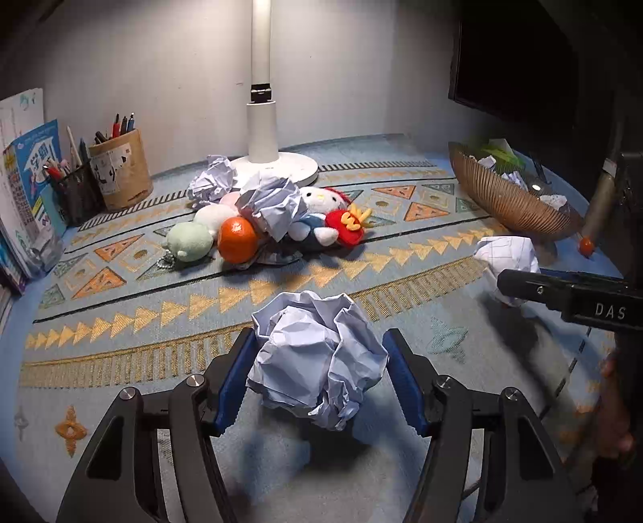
the round orange fruit located at [238, 239]-the tan cardboard pen cup located at [120, 173] closer to camera: round orange fruit
the white cat plush located at [318, 202] camera depth (m): 0.23
the blue patterned cloth located at [120, 322] camera depth (m): 0.16
